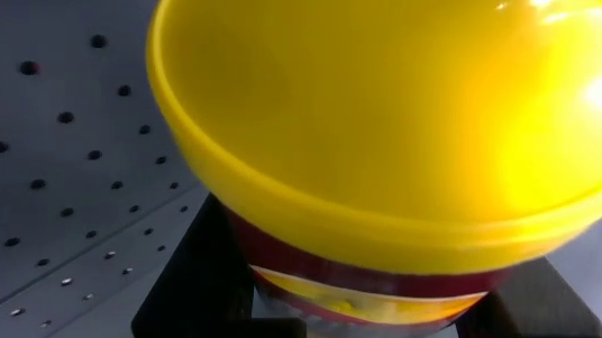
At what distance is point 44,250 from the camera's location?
20.4 centimetres

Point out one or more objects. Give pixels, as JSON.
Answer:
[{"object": "can", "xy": [349, 290]}, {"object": "lid", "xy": [408, 88]}]

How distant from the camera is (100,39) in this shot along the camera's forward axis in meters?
0.167

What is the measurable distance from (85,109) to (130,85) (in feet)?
0.076

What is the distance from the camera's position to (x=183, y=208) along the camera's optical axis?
0.254 meters

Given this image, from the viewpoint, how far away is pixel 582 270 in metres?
0.238

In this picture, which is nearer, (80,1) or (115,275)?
(80,1)

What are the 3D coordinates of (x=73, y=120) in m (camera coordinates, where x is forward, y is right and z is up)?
(0.178, -0.107, 0.023)

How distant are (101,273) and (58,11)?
0.514ft

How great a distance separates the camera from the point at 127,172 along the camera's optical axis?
8.27 inches

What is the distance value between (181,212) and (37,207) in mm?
84

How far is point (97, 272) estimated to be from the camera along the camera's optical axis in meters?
0.233

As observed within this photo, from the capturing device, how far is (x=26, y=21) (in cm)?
14.6

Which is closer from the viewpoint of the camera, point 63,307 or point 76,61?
point 76,61

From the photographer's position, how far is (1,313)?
0.682 ft

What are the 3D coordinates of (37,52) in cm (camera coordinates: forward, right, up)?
(15.4, -10.8, 4.8)

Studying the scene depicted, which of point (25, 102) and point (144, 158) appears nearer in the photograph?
point (25, 102)

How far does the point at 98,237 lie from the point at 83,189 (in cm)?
3.7
